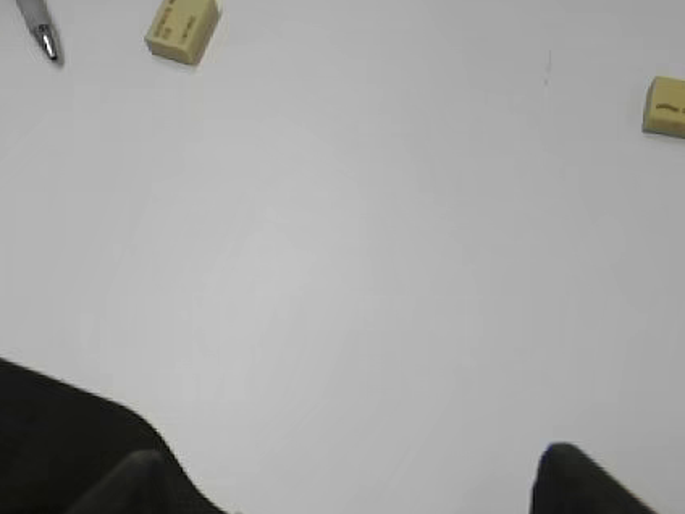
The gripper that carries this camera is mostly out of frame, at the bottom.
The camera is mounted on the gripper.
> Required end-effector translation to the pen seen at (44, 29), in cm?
Approximately 13.4 centimeters to the left, 5.3 centimeters up and 29.2 centimeters forward.
